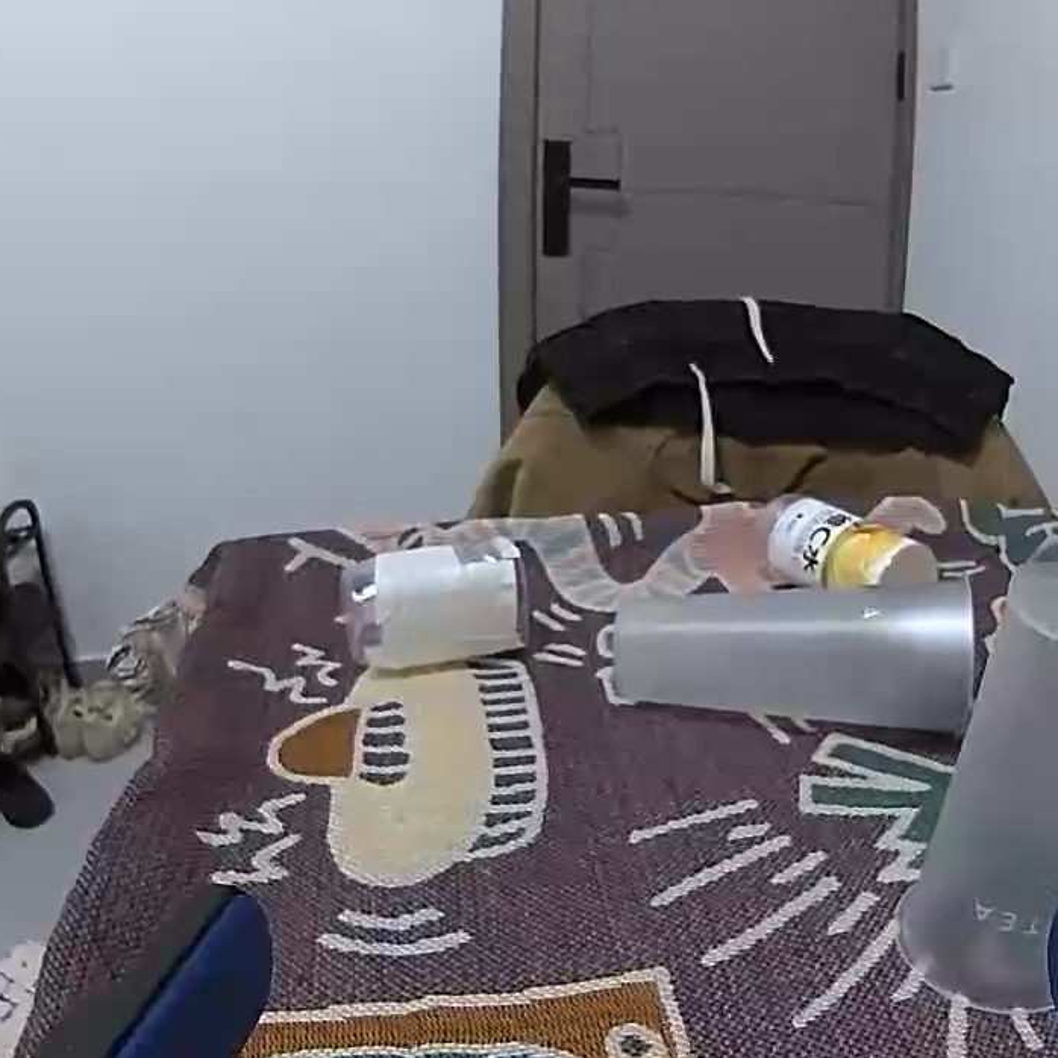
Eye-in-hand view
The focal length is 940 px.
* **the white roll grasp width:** 95 mm
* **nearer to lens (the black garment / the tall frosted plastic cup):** the tall frosted plastic cup
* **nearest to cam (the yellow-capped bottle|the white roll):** the white roll
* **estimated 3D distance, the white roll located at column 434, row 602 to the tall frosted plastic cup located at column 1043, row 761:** 353 mm
